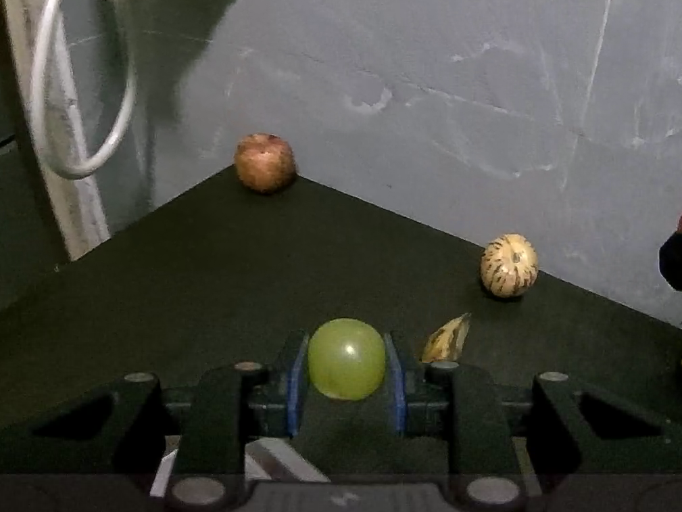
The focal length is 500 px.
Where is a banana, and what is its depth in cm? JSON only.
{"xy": [443, 345], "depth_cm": 35.0}
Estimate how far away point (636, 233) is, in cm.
39.7
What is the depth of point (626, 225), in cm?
39.9
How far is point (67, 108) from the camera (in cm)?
63.1
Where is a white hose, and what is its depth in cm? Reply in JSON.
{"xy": [45, 34], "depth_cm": 44.0}
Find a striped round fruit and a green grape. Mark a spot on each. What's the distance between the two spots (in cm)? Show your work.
Striped round fruit: pixel (507, 266), depth ≈ 40.6 cm
Green grape: pixel (346, 354), depth ≈ 14.8 cm
Gap in the image plane ≈ 13.4 cm
Depth gap = 40.6 − 14.8 = 25.8 cm
Straight-line distance = √(gap in the image plane² + depth gap²) = √(13.4² + 25.8²) = 29.1 cm
